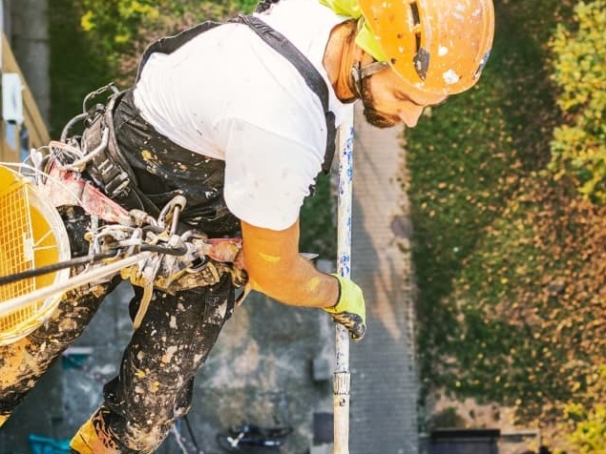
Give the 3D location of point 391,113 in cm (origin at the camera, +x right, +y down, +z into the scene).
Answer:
(15, -20, 238)

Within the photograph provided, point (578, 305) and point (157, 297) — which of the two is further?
point (578, 305)

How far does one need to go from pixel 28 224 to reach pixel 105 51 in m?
9.46

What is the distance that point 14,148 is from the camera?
1124cm

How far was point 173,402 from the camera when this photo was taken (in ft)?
8.97

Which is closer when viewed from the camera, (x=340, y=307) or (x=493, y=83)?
(x=340, y=307)

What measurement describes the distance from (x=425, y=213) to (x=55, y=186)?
387 inches

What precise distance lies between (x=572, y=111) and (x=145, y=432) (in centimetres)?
1060

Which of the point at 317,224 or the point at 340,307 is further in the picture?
the point at 317,224

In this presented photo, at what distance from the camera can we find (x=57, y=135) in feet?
40.3

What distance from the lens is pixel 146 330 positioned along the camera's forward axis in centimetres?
269

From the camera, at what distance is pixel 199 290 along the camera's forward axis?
2688 mm

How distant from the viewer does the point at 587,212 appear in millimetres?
12656

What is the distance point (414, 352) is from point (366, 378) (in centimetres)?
48

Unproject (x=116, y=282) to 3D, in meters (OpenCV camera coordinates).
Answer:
(-0.39, 0.12, 2.88)

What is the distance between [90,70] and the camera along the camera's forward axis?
1205 cm

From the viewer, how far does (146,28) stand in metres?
11.7

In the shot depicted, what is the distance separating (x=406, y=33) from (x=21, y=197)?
2.99 ft

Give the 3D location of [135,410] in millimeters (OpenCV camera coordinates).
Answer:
(-334, 368, 2723)

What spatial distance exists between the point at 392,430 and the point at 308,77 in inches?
395

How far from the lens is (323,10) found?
7.76 feet
